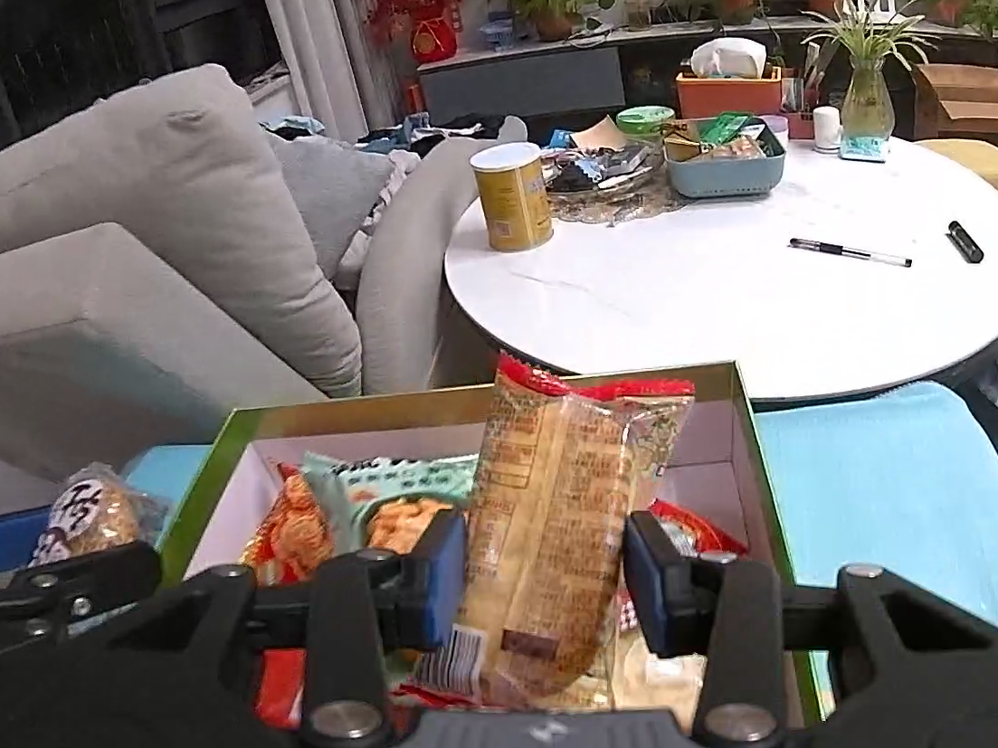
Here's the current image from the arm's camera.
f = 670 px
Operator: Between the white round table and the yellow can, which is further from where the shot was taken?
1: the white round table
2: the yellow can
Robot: 2
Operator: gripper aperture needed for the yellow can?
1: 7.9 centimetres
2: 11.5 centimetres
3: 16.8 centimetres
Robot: 1
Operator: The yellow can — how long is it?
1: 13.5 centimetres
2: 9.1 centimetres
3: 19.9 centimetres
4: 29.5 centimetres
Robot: 1
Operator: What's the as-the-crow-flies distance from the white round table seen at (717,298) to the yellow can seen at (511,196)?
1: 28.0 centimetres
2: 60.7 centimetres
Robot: 1
